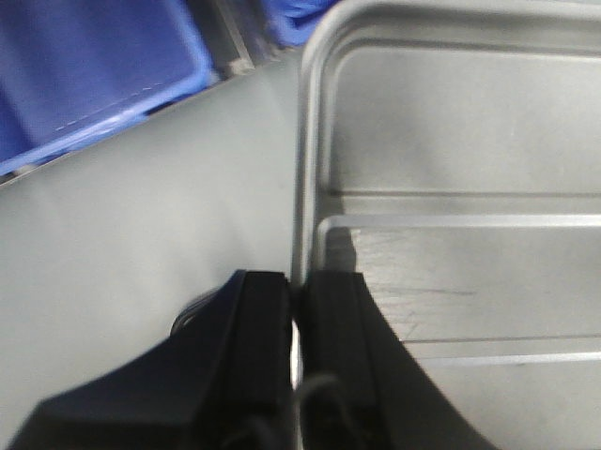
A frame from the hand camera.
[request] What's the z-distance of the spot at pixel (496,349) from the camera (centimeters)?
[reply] The spot at pixel (496,349) sits about 14.4cm away.
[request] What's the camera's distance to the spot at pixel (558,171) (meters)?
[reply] I'd say 0.135m.
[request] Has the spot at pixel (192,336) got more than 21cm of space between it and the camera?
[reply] Nope.
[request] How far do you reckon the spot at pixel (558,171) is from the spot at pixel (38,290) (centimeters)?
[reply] Roughly 98.7cm in a straight line.
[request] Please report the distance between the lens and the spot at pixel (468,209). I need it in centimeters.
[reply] That's 13.4cm.
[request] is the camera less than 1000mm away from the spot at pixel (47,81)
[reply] Yep.
